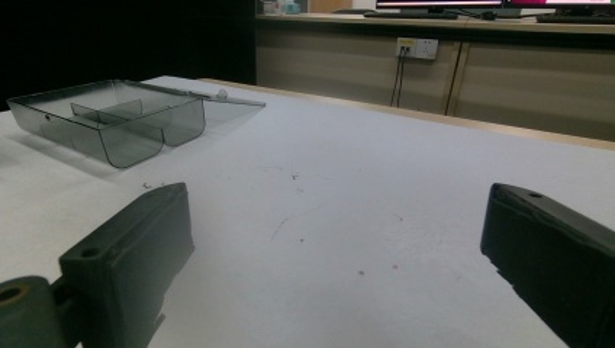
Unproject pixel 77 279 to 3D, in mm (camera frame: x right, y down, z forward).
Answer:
(-41, 19, 56)

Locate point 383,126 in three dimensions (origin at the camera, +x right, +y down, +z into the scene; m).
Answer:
(0.098, -0.060, 0.404)

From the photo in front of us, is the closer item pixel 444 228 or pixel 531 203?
pixel 531 203

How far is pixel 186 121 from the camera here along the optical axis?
0.351 meters

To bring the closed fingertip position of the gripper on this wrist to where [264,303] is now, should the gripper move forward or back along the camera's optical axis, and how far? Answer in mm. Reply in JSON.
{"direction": "forward", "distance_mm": 55}

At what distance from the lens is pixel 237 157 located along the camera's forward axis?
1.069 feet

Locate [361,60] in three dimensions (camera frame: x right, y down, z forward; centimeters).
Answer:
(26.0, -53.9, 149.3)

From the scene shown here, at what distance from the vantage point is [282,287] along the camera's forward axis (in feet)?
0.583

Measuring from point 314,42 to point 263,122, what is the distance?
130.1 centimetres

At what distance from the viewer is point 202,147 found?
0.350 meters

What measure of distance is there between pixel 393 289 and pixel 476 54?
1.380 meters

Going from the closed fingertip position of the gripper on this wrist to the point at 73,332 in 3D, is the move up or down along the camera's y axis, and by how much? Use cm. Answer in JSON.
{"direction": "down", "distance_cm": 2.2}

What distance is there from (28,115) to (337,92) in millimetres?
1409

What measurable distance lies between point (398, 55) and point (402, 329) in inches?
56.49

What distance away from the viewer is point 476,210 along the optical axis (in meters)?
0.243

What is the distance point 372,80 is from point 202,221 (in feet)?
4.651

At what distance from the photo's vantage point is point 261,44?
67.65 inches

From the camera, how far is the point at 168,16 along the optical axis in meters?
0.999

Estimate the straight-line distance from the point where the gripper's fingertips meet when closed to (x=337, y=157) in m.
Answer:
0.216

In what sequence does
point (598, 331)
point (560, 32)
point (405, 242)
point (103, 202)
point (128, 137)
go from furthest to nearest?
point (560, 32) > point (128, 137) > point (103, 202) > point (405, 242) > point (598, 331)

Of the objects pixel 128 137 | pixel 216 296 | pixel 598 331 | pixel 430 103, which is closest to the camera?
pixel 598 331

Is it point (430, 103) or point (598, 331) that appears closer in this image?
point (598, 331)

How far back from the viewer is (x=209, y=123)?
0.413 meters

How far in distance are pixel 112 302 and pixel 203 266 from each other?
0.463 ft

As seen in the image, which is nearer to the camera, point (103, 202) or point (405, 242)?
point (405, 242)

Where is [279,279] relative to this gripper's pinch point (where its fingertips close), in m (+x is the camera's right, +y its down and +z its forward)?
(-0.025, 0.055, 0.071)

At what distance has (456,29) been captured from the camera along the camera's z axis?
126.7cm
